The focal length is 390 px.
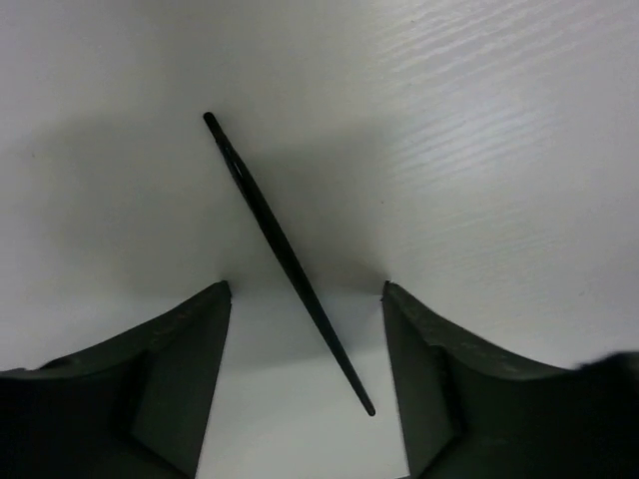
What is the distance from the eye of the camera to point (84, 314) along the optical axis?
0.15 m

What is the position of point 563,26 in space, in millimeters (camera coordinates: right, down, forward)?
(64, -57, 103)

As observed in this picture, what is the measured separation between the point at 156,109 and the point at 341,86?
0.05m

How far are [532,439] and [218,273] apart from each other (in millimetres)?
115

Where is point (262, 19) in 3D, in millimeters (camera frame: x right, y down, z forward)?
(-16, -56, 99)

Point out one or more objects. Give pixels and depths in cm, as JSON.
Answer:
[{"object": "worktop", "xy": [499, 150], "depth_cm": 12.2}]

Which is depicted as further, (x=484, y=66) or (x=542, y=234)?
(x=542, y=234)

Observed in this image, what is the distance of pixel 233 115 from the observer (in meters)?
0.11

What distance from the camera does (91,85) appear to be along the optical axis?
106 millimetres

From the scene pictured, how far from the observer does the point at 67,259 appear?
0.452ft

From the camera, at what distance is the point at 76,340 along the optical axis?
16.1 centimetres

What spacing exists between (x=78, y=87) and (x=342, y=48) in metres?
0.07

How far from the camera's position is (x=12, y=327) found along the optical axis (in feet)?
0.51

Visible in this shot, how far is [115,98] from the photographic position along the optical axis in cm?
10.8

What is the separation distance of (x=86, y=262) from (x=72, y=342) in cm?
4.6

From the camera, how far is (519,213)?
0.14m

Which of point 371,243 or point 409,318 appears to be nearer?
point 409,318

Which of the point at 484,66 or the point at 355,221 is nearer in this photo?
the point at 484,66
